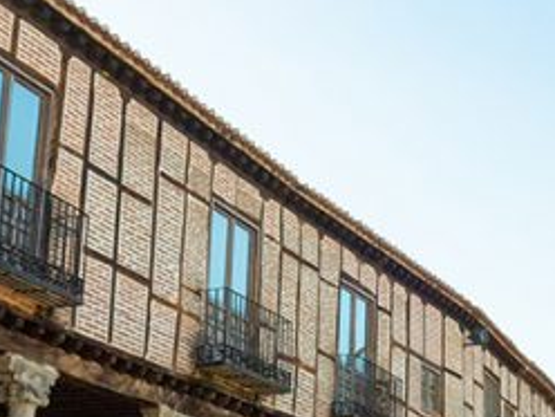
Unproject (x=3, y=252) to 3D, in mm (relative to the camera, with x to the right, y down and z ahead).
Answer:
(-2435, 398, 12293)

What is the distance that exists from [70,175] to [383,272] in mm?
8424

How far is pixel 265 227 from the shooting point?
1783 cm

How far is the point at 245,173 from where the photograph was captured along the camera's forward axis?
1754 cm

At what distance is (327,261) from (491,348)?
290 inches

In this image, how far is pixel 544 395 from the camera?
1176 inches

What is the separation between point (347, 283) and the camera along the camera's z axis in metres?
20.0

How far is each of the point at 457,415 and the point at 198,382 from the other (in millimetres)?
9257

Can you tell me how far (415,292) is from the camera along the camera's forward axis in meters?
22.4

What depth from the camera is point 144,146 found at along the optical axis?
50.2ft

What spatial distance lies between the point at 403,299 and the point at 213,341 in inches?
264

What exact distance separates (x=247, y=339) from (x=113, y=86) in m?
3.70

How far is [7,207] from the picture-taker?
12765 millimetres

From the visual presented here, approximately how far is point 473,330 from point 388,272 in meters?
3.73

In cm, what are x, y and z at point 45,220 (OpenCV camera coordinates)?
(-221, 13, 1318)

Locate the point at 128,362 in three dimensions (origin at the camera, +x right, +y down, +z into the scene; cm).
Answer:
(-153, 159, 1408)

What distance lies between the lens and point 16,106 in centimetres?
1344

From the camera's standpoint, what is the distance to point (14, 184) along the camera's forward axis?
13030mm
